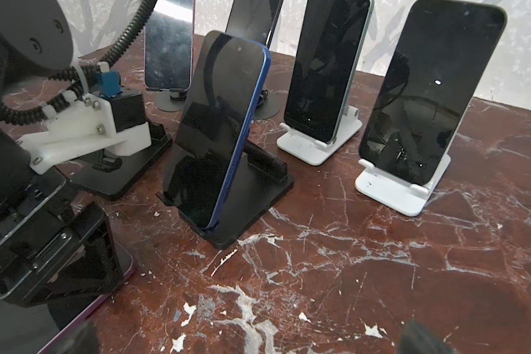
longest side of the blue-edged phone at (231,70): 0.146 m
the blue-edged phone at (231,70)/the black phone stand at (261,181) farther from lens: The black phone stand
